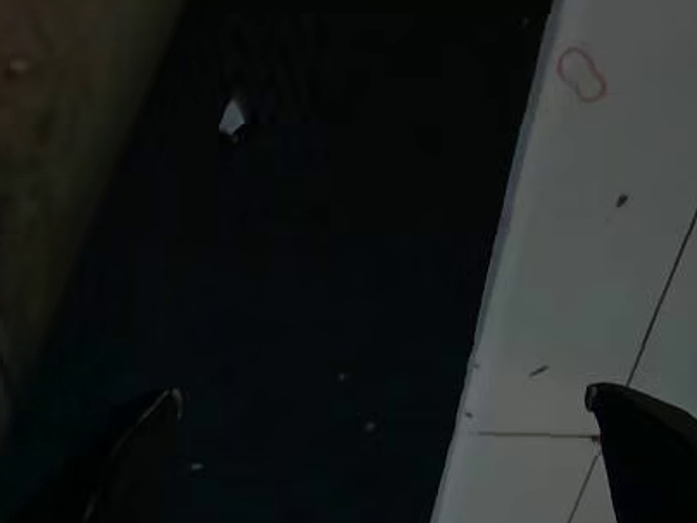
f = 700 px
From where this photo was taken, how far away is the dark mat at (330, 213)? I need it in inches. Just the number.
24.7

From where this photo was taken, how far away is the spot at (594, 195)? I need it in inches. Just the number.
26.2

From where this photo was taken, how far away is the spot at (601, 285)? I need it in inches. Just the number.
28.0

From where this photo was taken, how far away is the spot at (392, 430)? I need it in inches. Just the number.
29.6

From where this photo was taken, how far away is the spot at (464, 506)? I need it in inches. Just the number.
32.3

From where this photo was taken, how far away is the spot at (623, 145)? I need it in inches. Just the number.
25.5

